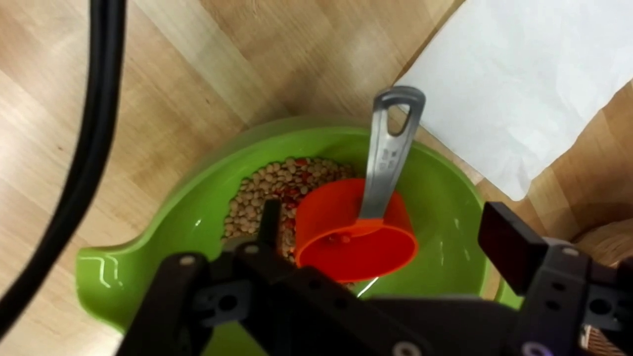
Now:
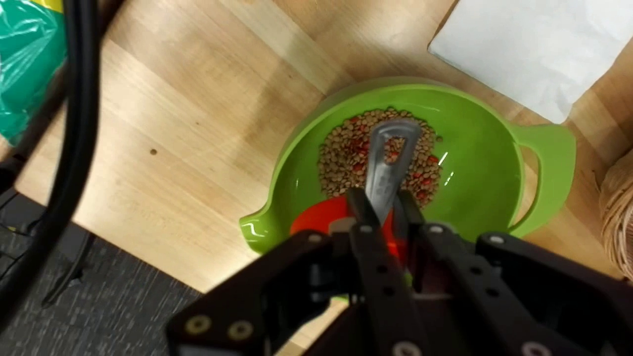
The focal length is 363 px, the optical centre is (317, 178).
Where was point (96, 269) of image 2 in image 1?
out of view
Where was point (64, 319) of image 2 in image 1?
out of view
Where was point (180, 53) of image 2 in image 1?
[42, 43]
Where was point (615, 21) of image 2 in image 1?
[581, 96]
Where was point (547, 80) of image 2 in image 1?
[511, 150]
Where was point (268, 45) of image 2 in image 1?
[181, 54]
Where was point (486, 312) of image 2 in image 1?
on the gripper
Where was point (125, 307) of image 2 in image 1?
out of view
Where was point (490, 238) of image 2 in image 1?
on the gripper
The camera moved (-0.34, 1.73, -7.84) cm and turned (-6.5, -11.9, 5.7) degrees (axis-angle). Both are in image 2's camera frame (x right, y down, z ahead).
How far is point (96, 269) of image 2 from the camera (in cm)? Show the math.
Match in image 1: out of view, so can't triangulate
Depth ≈ 134.6 cm
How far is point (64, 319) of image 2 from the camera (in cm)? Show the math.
Match in image 1: out of view, so can't triangulate
Depth ≈ 146.0 cm
